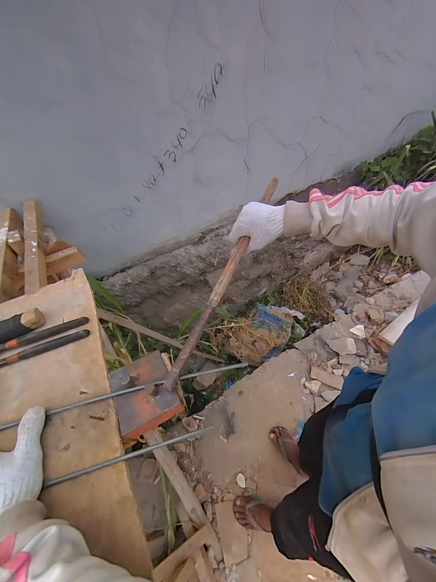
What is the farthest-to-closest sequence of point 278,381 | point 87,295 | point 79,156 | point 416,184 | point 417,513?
point 278,381 → point 79,156 → point 87,295 → point 416,184 → point 417,513

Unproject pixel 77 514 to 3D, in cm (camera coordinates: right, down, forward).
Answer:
(-17.5, 27.8, 29.5)

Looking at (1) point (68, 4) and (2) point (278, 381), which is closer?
(1) point (68, 4)

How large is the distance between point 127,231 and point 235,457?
3.935 ft

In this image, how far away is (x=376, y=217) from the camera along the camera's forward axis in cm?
40.8

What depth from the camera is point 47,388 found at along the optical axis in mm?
384

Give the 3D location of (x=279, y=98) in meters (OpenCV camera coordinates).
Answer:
(0.257, -0.804, 0.992)

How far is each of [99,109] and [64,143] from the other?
16.2 centimetres

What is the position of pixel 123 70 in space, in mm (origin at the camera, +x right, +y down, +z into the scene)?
(-286, -669, 720)

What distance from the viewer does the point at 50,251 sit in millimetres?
751

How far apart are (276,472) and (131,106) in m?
1.587

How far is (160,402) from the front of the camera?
0.361m

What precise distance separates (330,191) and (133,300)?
5.075 ft

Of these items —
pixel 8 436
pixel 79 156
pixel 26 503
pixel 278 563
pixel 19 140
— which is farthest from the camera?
pixel 278 563

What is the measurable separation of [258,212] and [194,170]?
2.468ft

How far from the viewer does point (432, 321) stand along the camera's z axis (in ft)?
0.784

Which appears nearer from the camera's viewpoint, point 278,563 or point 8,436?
point 8,436

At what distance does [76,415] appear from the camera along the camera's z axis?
359mm

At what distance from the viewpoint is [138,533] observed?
0.282 m

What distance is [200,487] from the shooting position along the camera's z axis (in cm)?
105.7

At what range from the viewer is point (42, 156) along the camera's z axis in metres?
0.791

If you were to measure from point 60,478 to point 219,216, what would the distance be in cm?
130.3

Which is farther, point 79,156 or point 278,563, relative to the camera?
point 278,563
